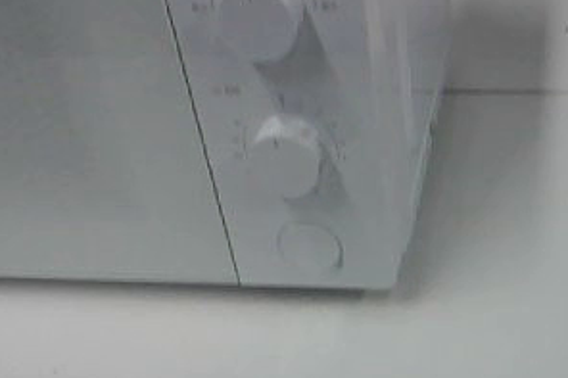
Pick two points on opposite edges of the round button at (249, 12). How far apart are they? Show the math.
Physical span ≈ 3.7 cm
Endpoints: (215, 12), (304, 12)
Span in pixels = 304 - 215 = 89 px
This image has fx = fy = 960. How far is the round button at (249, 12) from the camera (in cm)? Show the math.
Distance from the camera = focal length · physical span / span in pixels = 960 · 3.7 / 89 = 39.9 cm
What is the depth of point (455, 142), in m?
0.665
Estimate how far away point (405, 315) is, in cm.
53.9
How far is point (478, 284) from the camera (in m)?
0.555
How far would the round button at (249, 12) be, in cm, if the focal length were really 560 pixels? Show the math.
Distance from the camera = focal length · physical span / span in pixels = 560 · 3.7 / 89 = 23.3 cm
